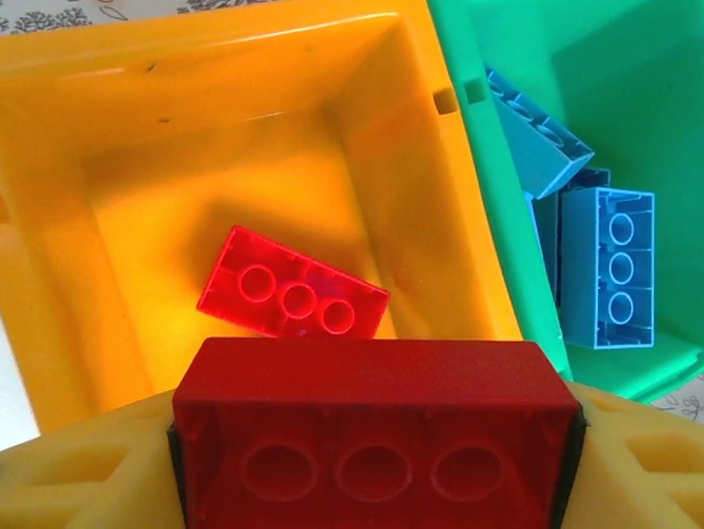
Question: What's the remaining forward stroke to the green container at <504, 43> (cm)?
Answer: 13.2 cm

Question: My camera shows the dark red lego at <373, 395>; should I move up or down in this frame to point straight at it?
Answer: up

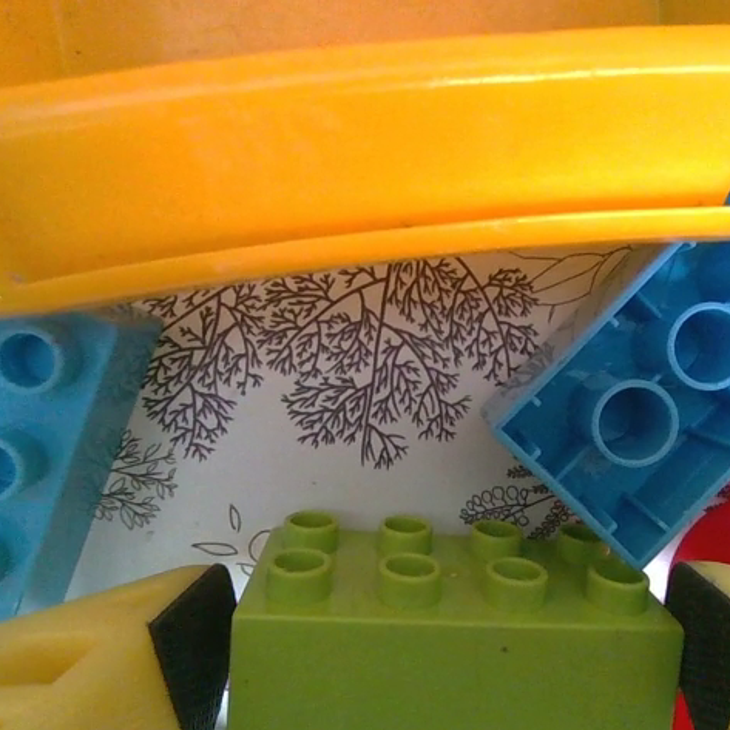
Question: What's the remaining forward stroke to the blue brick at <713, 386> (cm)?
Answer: 1.1 cm

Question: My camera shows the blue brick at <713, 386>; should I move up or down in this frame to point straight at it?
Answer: up

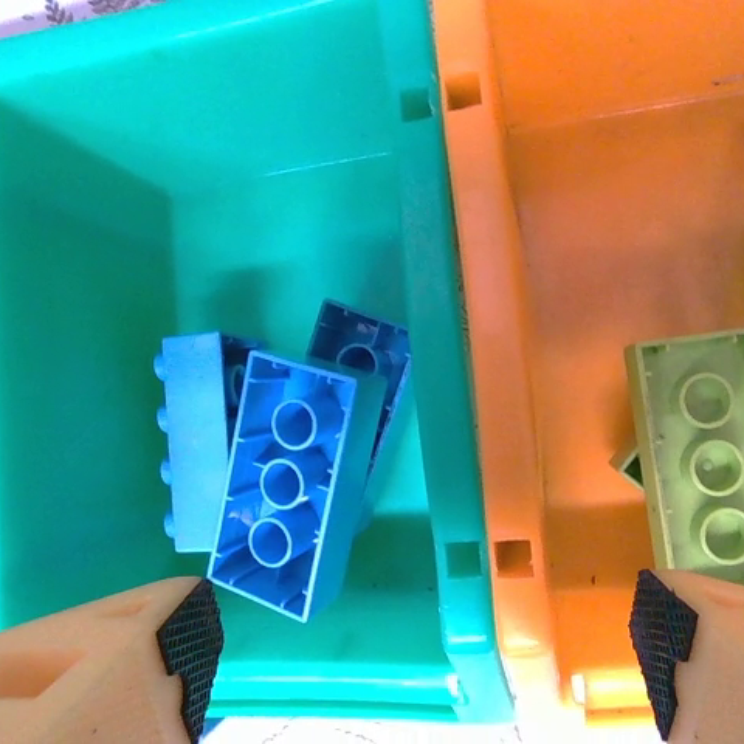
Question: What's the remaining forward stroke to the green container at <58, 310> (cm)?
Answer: 7.9 cm

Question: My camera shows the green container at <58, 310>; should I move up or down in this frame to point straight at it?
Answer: up

